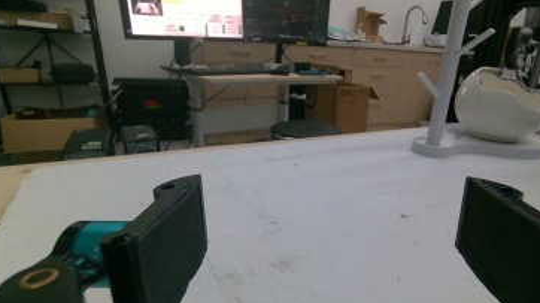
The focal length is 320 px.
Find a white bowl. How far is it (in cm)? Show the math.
Pixel: (503, 109)
Opposite edges: (485, 138), (515, 80)
Size in pixels = √((515 − 485)² + (138 − 80)²) = 65 px
True size ≈ 10.6 cm
Distance from the camera = focal length × true size ÷ size in pixels = 320 × 10.6 ÷ 65 = 52.2 cm
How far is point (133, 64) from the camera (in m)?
2.321
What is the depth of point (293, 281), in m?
0.197
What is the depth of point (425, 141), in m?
0.493
